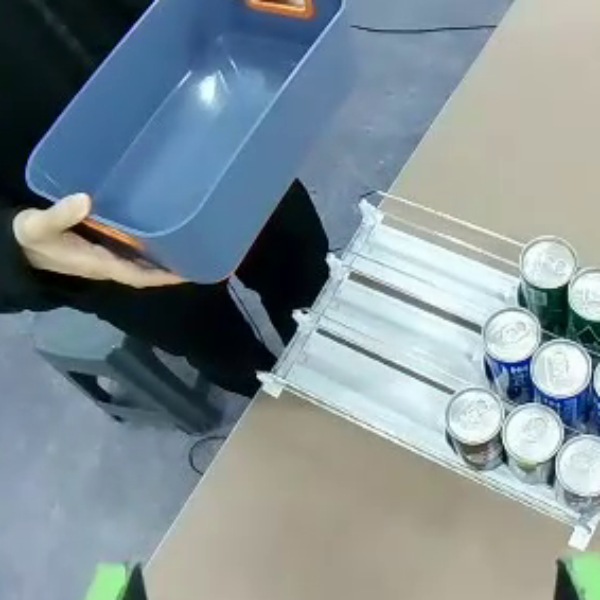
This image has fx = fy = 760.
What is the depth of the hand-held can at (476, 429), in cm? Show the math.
Actual size ≈ 4.7 cm
Endpoints: (446, 429), (501, 429)
Apparent size = 501 - 446 = 55 px
Depth = focal length * actual size / apparent size = 760 * 4.7 / 55 = 64.9 cm
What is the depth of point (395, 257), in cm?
84.9
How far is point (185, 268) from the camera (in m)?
0.582
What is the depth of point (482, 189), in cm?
85.9
